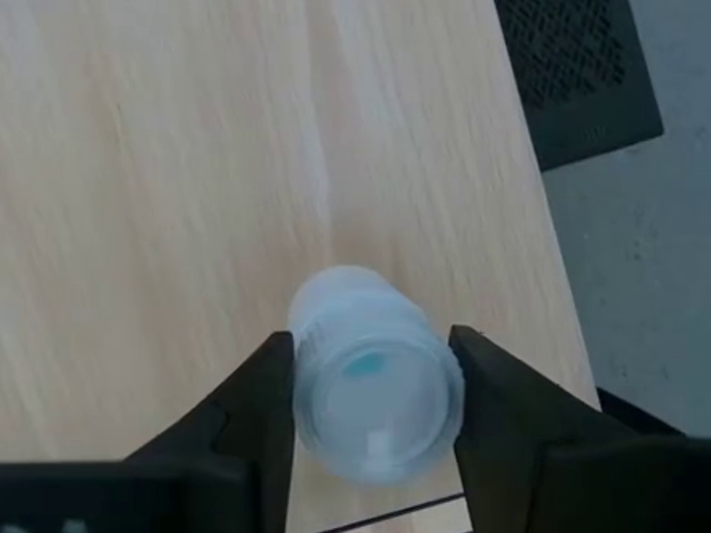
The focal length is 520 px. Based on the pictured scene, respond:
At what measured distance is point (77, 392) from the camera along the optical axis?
6.10 inches

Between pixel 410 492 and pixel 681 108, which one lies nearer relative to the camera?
pixel 410 492

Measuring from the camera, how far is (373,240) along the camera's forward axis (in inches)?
6.45

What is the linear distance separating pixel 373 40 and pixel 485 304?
0.295 ft

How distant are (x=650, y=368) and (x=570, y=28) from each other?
2.099 ft

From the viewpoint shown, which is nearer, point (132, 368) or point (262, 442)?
point (262, 442)

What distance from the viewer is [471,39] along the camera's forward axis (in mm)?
165

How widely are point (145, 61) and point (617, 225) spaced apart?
3.153ft

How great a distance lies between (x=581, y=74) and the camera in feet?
2.071

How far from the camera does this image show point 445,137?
0.165m

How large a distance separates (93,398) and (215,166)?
0.083m

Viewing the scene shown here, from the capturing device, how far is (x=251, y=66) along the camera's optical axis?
158 mm

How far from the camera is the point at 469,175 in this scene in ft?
0.546

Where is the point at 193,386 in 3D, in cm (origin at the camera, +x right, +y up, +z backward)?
(-5.1, -3.8, -15.9)

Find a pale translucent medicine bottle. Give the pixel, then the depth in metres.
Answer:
(376, 378), 0.093 metres

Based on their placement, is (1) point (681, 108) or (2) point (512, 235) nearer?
(2) point (512, 235)

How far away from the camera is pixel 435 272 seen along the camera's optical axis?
16.6 centimetres

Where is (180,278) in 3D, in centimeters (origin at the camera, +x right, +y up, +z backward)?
(-5.5, -0.4, -15.8)
